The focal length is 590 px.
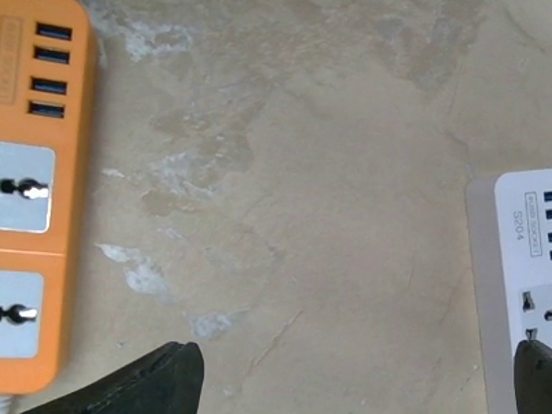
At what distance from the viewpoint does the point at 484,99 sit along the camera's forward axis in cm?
32.2

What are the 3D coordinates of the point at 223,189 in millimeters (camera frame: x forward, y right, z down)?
(294, -23, -8)

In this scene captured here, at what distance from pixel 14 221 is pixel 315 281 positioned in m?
0.133

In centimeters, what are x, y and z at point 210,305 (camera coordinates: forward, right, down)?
(28.9, -3.0, 4.7)

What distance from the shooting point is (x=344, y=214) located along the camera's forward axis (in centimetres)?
30.4

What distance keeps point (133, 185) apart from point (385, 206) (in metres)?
0.123

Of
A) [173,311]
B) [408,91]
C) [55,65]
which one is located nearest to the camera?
[55,65]

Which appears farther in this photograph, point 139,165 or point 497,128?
point 497,128

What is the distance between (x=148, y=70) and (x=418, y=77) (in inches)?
5.36

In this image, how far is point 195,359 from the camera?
0.149m

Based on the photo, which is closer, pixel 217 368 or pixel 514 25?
pixel 217 368

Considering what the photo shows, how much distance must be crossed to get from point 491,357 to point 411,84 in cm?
15.5

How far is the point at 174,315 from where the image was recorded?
0.286 meters

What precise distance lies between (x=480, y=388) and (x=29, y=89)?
260 millimetres

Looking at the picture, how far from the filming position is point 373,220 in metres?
0.306

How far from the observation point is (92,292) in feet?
0.922

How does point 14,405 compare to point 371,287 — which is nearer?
point 14,405

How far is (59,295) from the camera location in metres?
0.249

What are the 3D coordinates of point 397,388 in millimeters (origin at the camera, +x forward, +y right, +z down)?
(302, 65, 97)

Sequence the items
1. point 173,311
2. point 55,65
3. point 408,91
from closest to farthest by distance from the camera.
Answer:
point 55,65 → point 173,311 → point 408,91

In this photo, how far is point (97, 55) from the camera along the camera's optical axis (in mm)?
283

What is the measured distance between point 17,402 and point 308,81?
19.8 cm

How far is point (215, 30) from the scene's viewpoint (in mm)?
299
